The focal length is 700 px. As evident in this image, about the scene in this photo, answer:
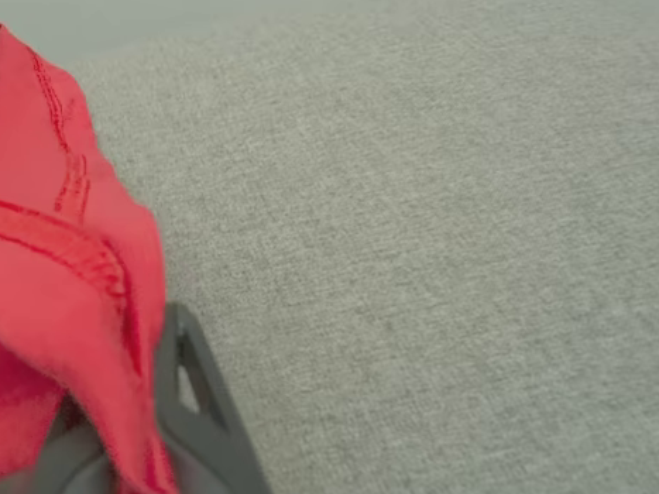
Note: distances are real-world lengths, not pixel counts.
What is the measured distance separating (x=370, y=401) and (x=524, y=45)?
0.611ft

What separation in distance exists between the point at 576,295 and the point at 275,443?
3.43 inches

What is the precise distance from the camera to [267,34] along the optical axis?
321 millimetres

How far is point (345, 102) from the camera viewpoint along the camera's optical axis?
265mm

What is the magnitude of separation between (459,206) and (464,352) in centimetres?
5.5

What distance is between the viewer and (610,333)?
0.188 meters

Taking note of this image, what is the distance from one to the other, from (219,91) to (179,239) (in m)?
0.093

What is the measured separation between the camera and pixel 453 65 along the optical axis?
0.288 metres

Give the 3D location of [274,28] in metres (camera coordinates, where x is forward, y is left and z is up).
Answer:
(0.327, 0.025, 0.099)

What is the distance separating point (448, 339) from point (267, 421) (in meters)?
0.050

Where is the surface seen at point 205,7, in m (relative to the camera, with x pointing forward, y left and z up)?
(0.630, 0.109, 0.216)

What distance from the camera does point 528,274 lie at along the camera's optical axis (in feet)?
0.660

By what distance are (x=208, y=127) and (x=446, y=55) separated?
0.328ft

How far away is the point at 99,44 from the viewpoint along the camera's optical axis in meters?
0.607

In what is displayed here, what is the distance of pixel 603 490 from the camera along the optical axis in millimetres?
157

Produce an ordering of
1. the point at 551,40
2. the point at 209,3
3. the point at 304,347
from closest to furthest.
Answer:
the point at 304,347 → the point at 551,40 → the point at 209,3

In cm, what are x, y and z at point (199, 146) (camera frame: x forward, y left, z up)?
(24.1, 4.4, 3.5)

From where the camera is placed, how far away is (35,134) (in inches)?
7.00

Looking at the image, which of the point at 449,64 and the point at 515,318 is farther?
the point at 449,64

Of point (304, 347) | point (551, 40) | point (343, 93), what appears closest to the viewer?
point (304, 347)

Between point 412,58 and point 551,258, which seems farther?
point 412,58

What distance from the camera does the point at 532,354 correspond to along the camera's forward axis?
0.594 ft

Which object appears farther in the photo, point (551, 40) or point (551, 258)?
point (551, 40)
